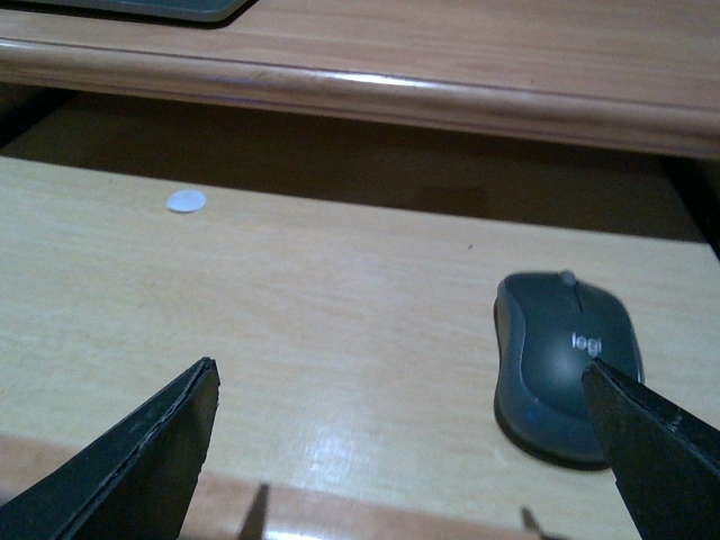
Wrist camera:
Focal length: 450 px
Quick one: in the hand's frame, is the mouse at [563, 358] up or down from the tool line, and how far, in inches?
1.7 inches down.

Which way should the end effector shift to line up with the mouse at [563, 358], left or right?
Right.

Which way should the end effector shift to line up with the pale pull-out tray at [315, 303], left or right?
Left.

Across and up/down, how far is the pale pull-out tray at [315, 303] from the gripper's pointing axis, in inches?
1.2 inches left, then 2.4 inches down.

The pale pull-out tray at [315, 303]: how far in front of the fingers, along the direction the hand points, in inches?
4.7 inches.

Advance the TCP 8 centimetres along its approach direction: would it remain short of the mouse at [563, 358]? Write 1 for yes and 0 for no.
0

